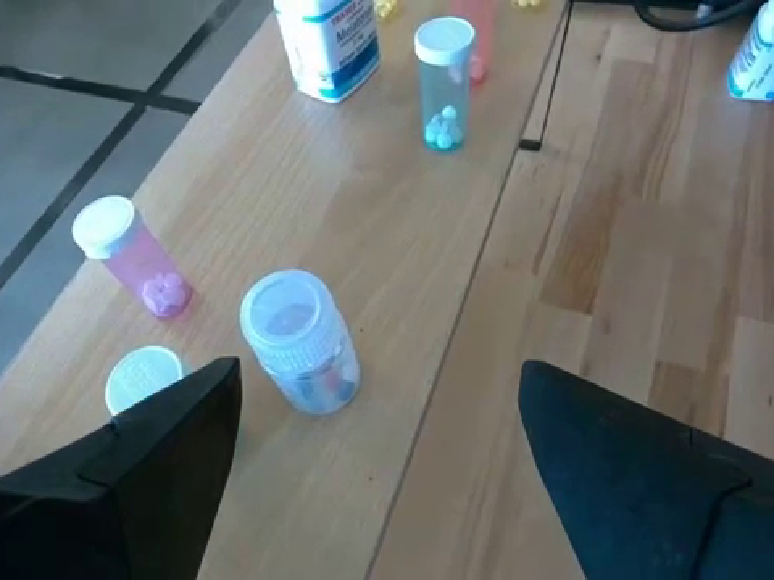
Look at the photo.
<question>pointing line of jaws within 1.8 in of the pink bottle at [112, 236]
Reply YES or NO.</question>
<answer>NO</answer>
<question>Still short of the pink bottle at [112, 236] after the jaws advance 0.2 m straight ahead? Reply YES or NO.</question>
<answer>NO</answer>
